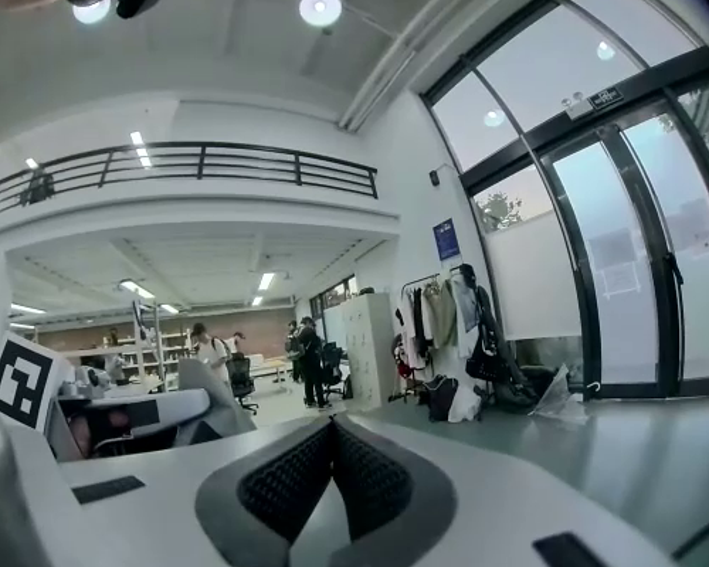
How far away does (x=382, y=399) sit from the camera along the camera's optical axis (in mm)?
3103

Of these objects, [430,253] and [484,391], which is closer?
[484,391]

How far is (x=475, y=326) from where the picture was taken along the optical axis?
205.2cm

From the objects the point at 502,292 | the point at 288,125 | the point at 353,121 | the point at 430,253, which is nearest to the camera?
the point at 502,292

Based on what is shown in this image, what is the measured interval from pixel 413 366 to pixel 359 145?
13.759 feet

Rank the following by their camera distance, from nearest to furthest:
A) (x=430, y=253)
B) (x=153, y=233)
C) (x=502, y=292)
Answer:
(x=153, y=233), (x=502, y=292), (x=430, y=253)

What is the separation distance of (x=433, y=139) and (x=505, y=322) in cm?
264.3

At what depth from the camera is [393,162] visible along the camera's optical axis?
3.501 meters

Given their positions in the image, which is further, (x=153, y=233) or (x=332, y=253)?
(x=332, y=253)

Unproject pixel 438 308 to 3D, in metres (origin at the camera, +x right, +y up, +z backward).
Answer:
(0.933, -0.259, -2.309)

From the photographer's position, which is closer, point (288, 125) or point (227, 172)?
point (227, 172)

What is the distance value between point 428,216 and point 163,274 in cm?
481.6

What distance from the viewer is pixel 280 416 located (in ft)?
10.275

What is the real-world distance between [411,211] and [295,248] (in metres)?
2.127

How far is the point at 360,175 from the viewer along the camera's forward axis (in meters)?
3.710

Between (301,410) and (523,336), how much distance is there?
3618 millimetres

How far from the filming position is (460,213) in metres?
2.532

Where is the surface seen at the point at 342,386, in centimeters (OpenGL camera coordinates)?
(-23.1, -219.6, -426.0)

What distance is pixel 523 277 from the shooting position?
2.186 meters

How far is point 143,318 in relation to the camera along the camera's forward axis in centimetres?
156.6

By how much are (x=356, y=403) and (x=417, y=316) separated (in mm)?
2125

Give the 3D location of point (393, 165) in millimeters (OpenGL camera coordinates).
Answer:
(680, 2015, -3498)

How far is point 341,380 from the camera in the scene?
417.1 centimetres
